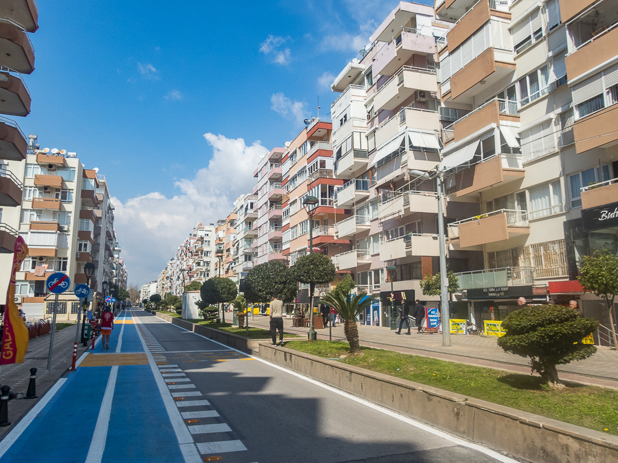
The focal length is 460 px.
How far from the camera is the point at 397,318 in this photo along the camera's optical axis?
3027 cm

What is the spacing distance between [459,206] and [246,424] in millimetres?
24620

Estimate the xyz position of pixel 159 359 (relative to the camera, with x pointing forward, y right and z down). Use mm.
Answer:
(16359, -5264, 4500)

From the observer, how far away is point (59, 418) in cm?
771

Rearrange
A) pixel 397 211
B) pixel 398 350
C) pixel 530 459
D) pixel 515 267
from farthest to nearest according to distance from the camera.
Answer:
pixel 397 211 → pixel 515 267 → pixel 398 350 → pixel 530 459

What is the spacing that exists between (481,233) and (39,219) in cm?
5182

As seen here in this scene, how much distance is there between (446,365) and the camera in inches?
403

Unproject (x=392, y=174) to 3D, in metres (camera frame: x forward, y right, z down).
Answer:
(32.47, 5.81, -3.96)

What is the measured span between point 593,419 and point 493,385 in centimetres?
219

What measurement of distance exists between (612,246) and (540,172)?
18.1 feet

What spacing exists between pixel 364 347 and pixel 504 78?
59.5 ft

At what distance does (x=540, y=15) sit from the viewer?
76.1 ft

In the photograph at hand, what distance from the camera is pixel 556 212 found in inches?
842

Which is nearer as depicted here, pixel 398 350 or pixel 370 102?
pixel 398 350

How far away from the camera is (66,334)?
101 feet

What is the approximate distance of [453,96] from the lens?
27.6m

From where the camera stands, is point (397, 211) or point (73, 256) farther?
point (73, 256)

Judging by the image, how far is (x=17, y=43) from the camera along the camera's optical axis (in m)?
21.6

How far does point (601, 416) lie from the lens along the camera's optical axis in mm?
5832

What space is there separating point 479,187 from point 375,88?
16.8 meters

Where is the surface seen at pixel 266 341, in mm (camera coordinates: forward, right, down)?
(18391, -1694, 4367)

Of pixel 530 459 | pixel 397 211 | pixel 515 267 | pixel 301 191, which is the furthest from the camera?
pixel 301 191

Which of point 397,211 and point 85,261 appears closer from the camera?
point 397,211
